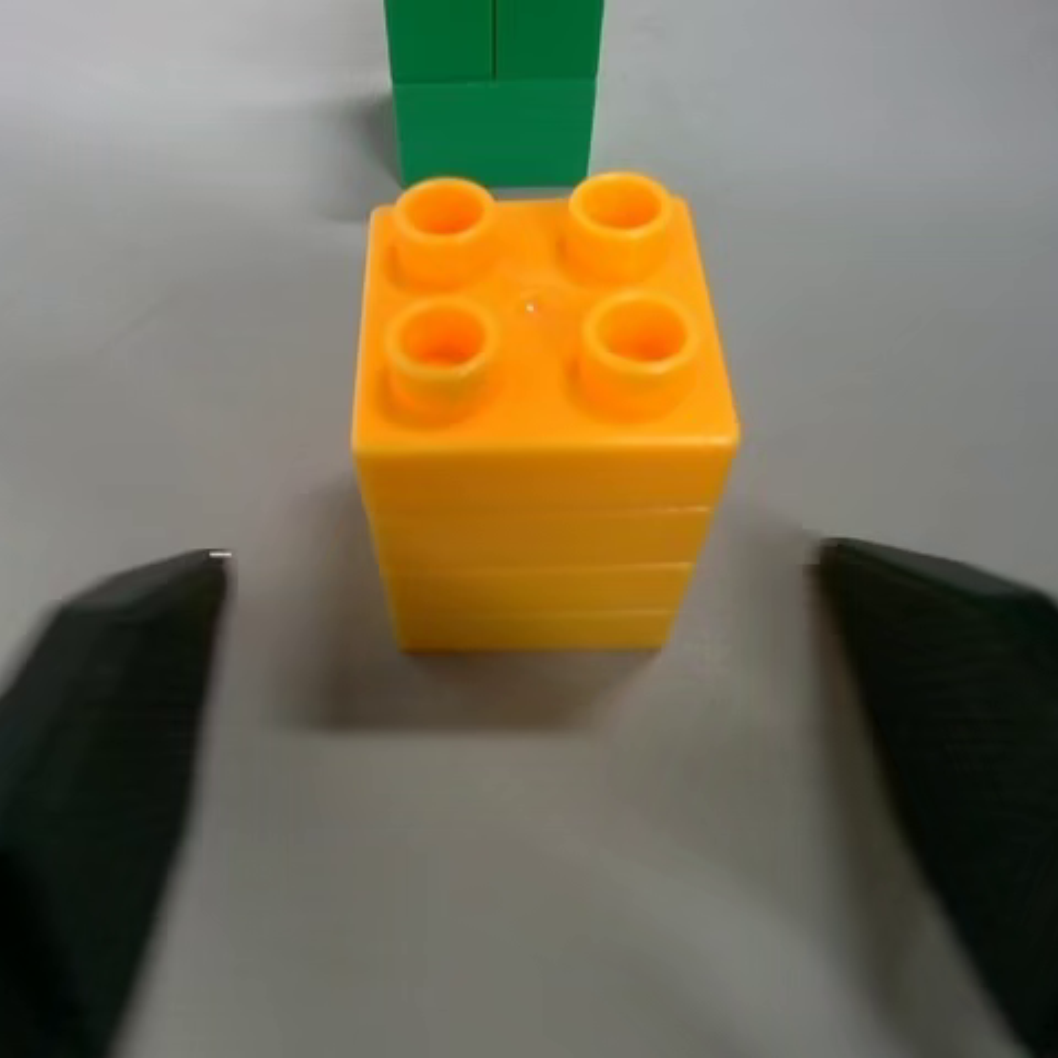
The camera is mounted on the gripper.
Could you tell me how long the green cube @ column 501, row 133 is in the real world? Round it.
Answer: 1 inch
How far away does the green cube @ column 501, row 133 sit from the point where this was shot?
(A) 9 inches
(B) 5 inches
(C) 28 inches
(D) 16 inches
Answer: B
